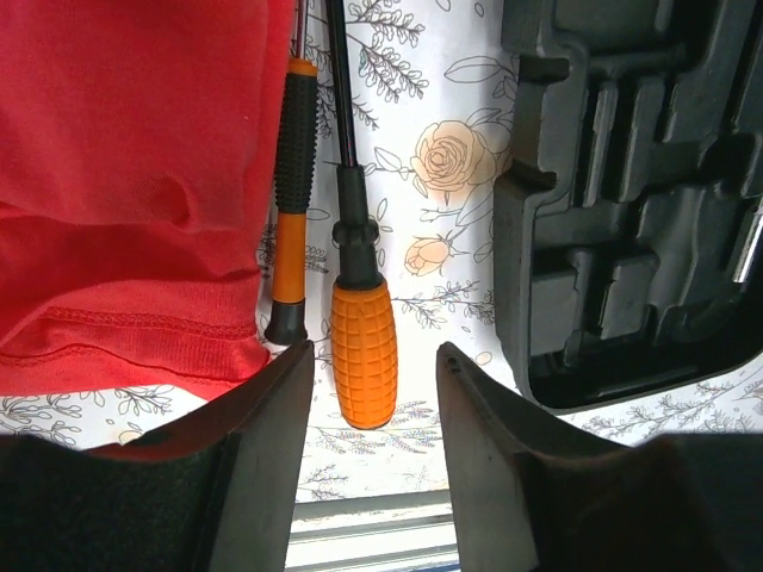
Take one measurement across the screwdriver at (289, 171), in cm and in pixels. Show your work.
Physical size: about 1.2 cm
Endpoints: (276, 171), (313, 173)
Size in pixels = sqrt((313 - 276)^2 + (173 - 171)^2) = 37 px
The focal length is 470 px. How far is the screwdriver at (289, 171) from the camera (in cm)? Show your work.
Depth = focal length * physical size / size in pixels = 470 * 1.2 / 37 = 15.2 cm
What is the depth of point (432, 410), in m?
0.23
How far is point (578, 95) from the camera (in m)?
0.14
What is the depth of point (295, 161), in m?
0.15
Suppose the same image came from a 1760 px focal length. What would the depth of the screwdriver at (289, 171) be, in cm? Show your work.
Depth = focal length * physical size / size in pixels = 1760 * 1.2 / 37 = 57.1 cm
